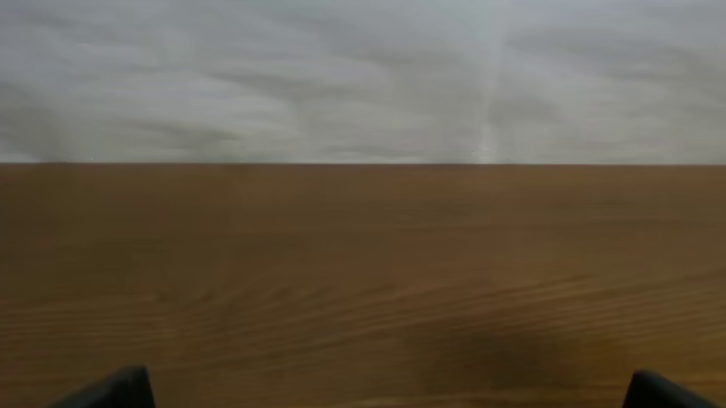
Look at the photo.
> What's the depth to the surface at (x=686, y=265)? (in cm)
47.5 cm
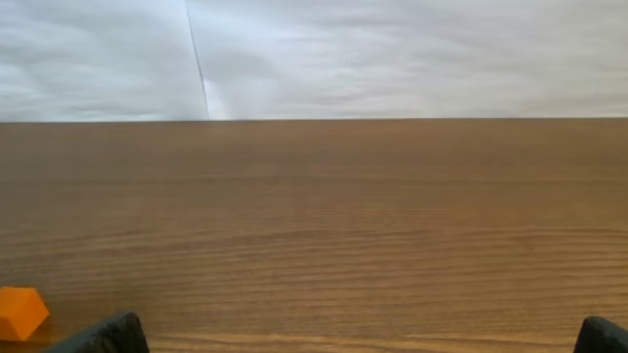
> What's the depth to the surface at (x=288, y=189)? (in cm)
49.0 cm
